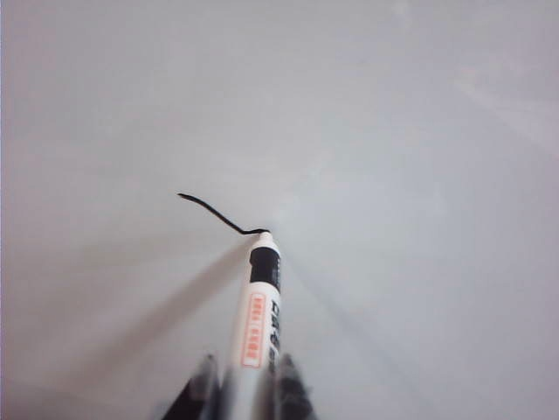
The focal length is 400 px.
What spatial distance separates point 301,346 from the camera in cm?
20.2

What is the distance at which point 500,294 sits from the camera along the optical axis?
0.183m

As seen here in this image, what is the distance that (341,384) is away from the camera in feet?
0.681

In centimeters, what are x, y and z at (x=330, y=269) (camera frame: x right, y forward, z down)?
(2.2, 18.8, 2.9)

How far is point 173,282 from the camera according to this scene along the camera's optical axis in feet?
0.640

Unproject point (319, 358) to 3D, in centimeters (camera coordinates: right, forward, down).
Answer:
(1.8, 20.3, 7.6)

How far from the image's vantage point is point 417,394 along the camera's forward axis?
0.204 m

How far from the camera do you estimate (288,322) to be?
198 mm

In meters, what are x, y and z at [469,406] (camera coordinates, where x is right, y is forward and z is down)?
(0.093, 0.201, 0.100)

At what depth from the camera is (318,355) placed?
0.665ft

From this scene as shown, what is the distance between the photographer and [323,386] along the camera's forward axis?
0.685 feet

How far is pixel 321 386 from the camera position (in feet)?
0.685
